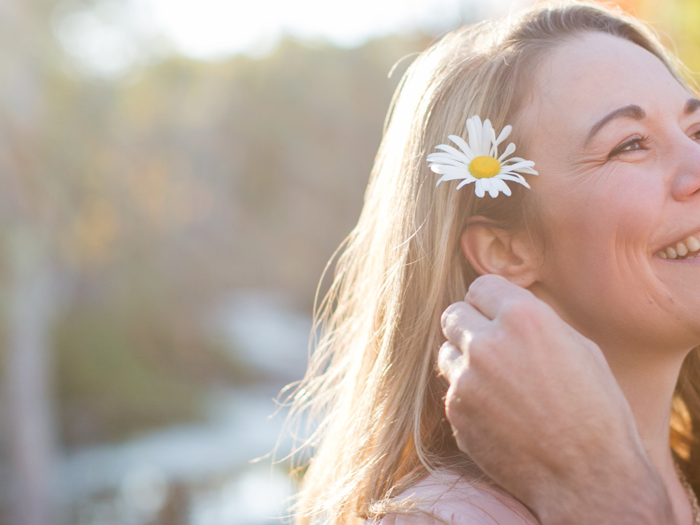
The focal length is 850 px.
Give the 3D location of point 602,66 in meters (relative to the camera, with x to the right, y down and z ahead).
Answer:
(0.53, -0.41, 1.72)

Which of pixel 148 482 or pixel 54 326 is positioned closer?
pixel 148 482

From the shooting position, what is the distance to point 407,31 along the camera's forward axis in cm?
1213

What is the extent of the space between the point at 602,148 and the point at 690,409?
828 mm

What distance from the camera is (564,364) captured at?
1301 millimetres

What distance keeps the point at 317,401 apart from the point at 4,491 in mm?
14324

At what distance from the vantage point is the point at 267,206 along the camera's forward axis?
40.5 meters

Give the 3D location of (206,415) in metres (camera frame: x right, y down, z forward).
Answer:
(-4.15, 4.45, 25.76)

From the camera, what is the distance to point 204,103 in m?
39.0

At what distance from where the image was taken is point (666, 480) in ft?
5.95

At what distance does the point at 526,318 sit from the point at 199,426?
81.0 ft

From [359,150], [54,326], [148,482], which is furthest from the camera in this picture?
[359,150]

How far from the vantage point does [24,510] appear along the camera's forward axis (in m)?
11.8

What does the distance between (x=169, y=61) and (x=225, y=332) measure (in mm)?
11083

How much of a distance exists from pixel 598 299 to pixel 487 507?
0.47 meters

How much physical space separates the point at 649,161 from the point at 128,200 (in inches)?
726

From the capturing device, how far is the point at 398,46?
784 inches

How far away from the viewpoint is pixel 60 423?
23.8 m

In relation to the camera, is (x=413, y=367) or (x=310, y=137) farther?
(x=310, y=137)

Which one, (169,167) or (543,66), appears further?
(169,167)

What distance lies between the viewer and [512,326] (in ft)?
4.39

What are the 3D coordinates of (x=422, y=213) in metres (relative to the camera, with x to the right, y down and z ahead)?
(0.15, -0.10, 1.76)

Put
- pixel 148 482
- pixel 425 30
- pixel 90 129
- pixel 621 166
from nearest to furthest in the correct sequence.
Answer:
pixel 621 166
pixel 425 30
pixel 90 129
pixel 148 482
